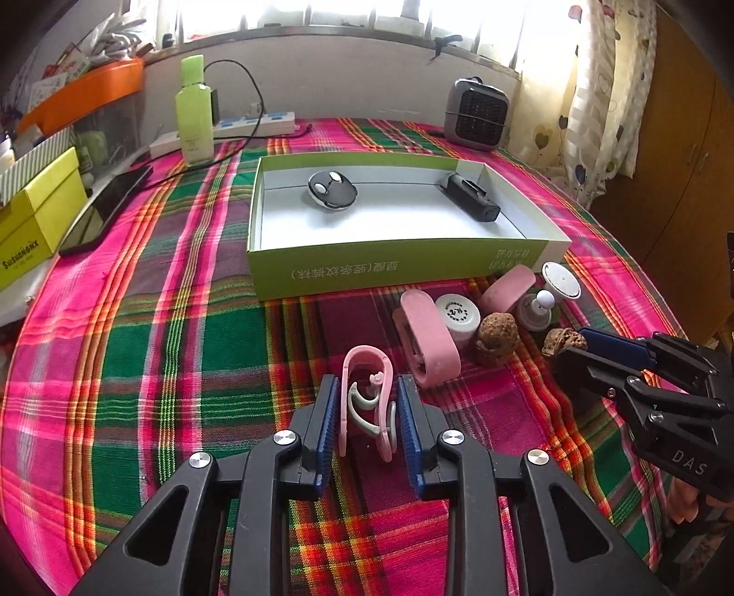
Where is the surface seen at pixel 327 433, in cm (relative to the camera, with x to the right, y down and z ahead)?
(-1.3, 3.9, 8.4)

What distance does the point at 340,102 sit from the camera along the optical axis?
1.659ft

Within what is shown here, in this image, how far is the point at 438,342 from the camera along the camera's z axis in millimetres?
126

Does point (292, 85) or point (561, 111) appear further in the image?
point (561, 111)

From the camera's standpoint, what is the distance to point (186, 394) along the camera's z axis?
115 mm

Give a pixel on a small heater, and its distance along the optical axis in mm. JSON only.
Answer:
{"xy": [477, 115], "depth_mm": 381}

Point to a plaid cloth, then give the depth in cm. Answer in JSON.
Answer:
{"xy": [184, 367], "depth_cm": 12.3}

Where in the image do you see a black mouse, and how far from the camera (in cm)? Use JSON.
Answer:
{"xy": [333, 190], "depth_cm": 21.3}

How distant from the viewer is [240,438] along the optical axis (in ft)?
0.352

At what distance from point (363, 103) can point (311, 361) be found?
0.632 metres

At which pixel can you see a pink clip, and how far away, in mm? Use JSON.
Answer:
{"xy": [367, 413], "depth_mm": 111}

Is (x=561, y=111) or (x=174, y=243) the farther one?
(x=561, y=111)

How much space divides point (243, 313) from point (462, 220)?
19.9cm

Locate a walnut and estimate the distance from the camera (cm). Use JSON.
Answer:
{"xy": [496, 339], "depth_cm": 12.8}

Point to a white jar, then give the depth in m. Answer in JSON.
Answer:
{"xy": [457, 314], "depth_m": 0.142}

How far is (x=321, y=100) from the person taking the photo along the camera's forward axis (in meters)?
0.491

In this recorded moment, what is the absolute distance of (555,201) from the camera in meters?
0.336

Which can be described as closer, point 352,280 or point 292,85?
point 352,280

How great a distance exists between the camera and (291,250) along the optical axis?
0.131 meters

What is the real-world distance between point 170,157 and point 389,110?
0.488m

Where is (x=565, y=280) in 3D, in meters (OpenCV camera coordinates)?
(0.134, -0.021, 0.157)

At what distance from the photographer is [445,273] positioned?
174 mm

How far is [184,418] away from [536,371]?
0.632ft
